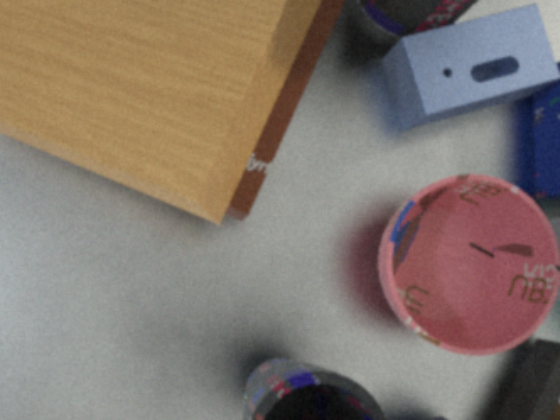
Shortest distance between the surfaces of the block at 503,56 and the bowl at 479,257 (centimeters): 3.3 centimetres
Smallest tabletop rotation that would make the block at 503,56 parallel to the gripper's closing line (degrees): 15°
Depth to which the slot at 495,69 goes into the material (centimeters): 1.7 centimetres
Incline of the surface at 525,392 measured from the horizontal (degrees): 90°
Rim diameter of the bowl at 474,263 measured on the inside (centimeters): 7.9 centimetres
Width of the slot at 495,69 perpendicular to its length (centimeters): 0.9 centimetres
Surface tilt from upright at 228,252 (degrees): 90°
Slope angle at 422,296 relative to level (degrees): 0°
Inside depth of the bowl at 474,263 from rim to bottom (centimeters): 3.3 centimetres
